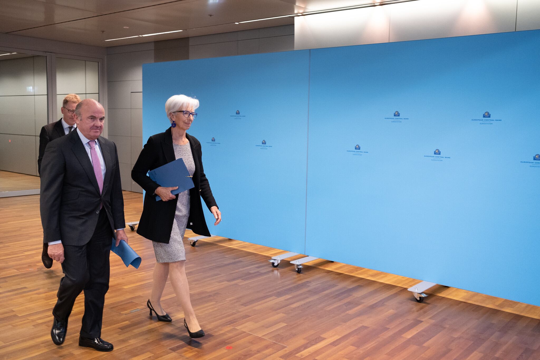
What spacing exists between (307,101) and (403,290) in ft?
7.70

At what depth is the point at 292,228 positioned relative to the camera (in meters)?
5.84

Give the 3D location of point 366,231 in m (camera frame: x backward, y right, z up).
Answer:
(-5.19, 1.04, -0.56)

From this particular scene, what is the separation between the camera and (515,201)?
4.21 meters

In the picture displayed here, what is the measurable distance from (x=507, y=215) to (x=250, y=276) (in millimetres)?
2649

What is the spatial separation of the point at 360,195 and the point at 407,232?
0.64 m

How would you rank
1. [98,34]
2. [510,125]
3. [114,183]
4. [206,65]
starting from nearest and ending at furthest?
1. [114,183]
2. [510,125]
3. [206,65]
4. [98,34]

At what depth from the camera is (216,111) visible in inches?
256

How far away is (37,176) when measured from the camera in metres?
11.0

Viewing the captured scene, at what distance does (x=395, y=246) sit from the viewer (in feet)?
16.4

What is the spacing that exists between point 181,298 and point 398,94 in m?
2.93

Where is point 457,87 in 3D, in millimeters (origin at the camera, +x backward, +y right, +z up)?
(-4473, 1750, 863)

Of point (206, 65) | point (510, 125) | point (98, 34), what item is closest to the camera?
point (510, 125)

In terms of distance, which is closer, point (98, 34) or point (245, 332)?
point (245, 332)

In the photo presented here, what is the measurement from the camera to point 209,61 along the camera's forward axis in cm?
650

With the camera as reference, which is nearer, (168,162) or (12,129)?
(168,162)

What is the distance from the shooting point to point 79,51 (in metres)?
11.7

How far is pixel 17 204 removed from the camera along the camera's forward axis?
9.71 meters

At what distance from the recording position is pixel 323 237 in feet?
18.3

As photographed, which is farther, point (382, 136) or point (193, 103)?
point (382, 136)

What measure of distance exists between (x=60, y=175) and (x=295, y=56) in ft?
11.1

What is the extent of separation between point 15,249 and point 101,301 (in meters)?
3.52

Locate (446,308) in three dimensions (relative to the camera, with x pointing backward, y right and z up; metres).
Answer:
(-4.44, 1.63, -1.19)
